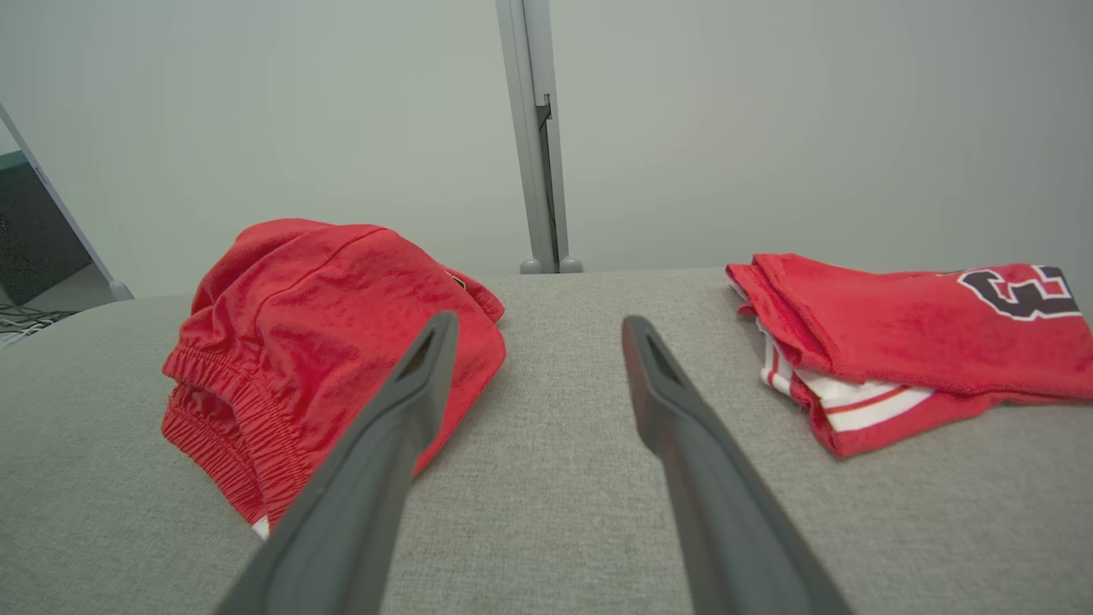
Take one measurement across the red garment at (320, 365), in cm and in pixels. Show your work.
Actual span ~ 16.5 cm
Edge pixels: (227, 496), (409, 241)
Span in pixels = sqrt((409 - 227)**2 + (496 - 241)**2) = 313 px
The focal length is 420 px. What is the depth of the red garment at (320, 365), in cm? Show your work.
Depth = focal length * actual span / span in pixels = 420 * 16.5 / 313 = 22.1 cm
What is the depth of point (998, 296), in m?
0.254
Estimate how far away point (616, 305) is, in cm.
35.6
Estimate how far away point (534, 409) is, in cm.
25.6
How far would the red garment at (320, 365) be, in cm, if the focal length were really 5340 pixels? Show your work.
Depth = focal length * actual span / span in pixels = 5340 * 16.5 / 313 = 281.5 cm
